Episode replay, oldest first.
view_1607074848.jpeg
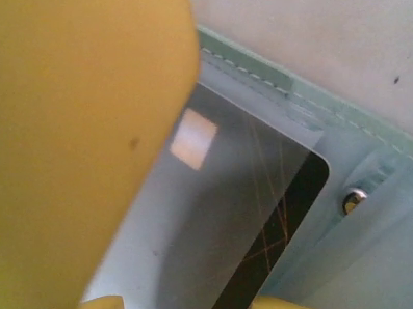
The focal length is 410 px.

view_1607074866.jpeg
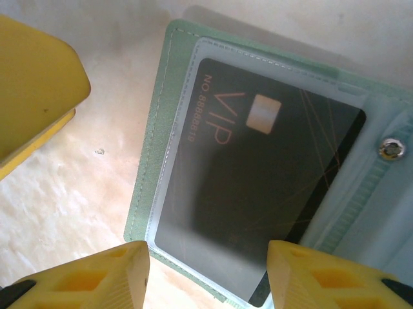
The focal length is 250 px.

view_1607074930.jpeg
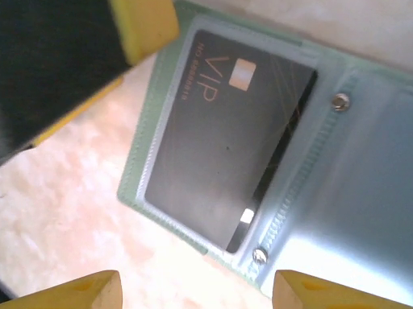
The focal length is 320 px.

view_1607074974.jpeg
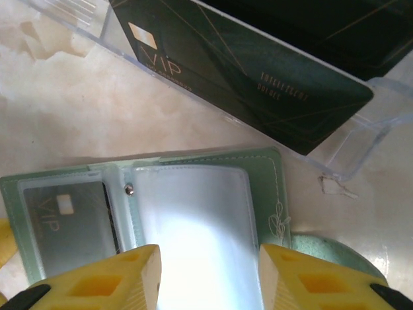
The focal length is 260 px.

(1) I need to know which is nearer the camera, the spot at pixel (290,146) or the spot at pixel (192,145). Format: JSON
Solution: {"result": "spot at pixel (290,146)"}
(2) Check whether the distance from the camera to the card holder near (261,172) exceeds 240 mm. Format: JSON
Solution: {"result": false}
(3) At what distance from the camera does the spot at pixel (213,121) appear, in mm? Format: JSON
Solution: {"result_mm": 120}
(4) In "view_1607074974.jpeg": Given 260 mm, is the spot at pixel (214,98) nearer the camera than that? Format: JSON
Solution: {"result": true}
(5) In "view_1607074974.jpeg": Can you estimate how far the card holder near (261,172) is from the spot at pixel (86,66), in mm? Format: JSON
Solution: {"result_mm": 105}
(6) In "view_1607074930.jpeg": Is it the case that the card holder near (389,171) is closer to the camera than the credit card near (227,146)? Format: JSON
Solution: {"result": true}
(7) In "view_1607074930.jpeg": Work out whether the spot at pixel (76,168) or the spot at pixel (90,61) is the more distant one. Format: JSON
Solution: {"result": "spot at pixel (76,168)"}
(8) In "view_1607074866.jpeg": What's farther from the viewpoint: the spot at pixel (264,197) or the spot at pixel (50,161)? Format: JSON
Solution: {"result": "spot at pixel (50,161)"}
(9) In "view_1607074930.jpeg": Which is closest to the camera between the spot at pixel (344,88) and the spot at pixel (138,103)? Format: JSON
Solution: {"result": "spot at pixel (344,88)"}
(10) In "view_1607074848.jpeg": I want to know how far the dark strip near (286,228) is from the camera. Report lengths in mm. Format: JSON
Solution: {"result_mm": 91}
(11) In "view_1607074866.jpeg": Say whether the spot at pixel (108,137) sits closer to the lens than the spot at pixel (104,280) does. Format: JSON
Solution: {"result": false}
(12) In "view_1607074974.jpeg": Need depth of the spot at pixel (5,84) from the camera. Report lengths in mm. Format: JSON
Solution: {"result_mm": 156}
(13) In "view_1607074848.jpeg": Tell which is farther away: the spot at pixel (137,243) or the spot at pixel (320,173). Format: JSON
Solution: {"result": "spot at pixel (137,243)"}
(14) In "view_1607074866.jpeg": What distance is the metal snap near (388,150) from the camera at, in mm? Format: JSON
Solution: {"result_mm": 73}
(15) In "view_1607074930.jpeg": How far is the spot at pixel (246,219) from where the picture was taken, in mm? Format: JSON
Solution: {"result_mm": 143}
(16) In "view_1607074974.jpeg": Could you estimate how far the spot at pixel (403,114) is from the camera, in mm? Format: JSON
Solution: {"result_mm": 96}
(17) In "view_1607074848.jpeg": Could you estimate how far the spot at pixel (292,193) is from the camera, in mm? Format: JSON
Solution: {"result_mm": 89}
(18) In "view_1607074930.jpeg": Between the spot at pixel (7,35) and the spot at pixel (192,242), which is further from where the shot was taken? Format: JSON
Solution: {"result": "spot at pixel (192,242)"}
